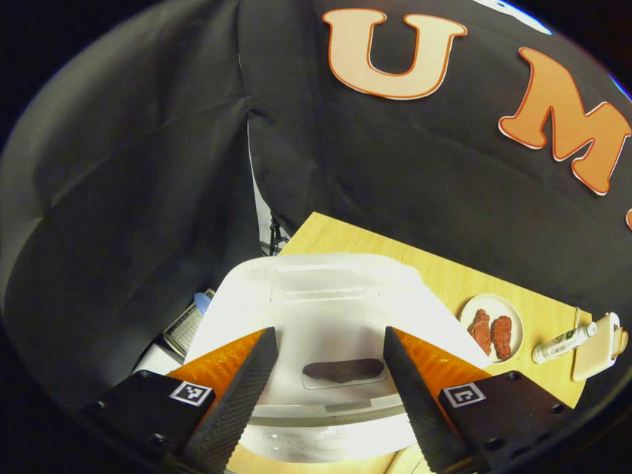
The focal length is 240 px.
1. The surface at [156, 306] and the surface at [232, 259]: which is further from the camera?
surface at [232, 259]
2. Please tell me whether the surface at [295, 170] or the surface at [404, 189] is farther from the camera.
surface at [295, 170]
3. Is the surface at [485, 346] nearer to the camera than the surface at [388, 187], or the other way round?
surface at [485, 346]
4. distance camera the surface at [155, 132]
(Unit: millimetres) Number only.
412
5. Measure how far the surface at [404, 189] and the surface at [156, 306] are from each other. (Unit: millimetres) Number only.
917
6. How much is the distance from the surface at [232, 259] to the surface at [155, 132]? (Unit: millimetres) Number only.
739
